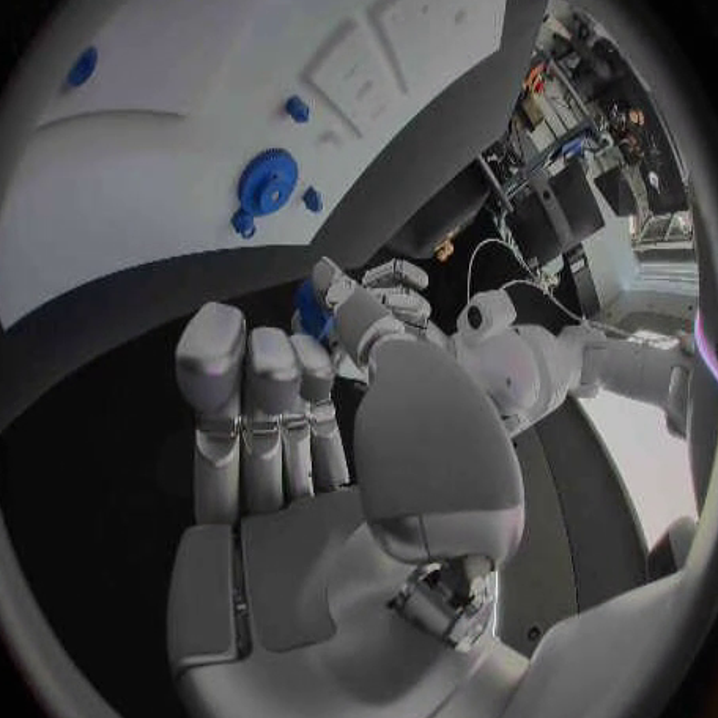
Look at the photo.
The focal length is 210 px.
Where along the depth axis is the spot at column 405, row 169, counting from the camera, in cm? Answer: Approx. 32.9 centimetres
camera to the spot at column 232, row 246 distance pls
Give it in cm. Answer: Approx. 20.1 centimetres
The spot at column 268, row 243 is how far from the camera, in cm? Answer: Approx. 25.1 centimetres
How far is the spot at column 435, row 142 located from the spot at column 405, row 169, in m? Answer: Approx. 0.070 metres
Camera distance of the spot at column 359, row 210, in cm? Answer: Approx. 36.4 centimetres
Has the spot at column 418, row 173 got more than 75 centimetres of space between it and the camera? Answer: No
